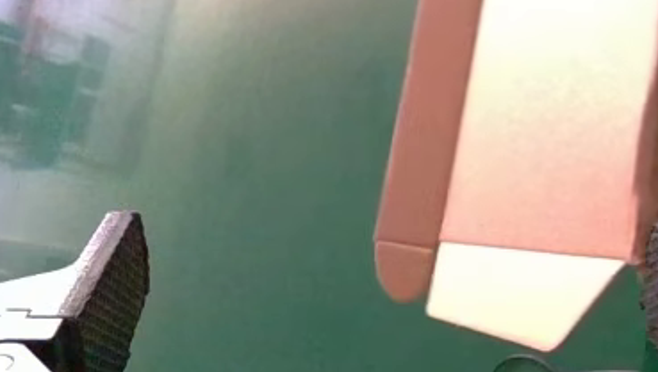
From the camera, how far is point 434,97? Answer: Maybe 50.8 centimetres.
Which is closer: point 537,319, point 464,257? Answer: Point 537,319 is closer.
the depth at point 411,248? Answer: I'd estimate 48.9 centimetres.
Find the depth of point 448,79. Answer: Around 50.4 centimetres.
